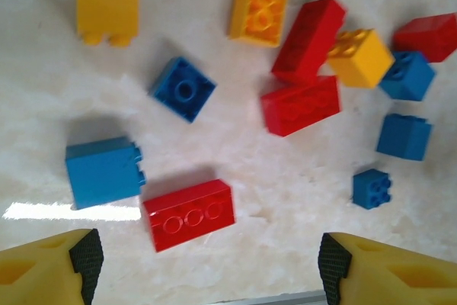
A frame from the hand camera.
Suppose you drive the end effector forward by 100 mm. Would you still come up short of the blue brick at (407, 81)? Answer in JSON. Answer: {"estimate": true}
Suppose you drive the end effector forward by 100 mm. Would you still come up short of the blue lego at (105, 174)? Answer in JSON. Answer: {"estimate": false}
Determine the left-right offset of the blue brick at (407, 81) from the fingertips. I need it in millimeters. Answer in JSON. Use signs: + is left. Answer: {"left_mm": -177}
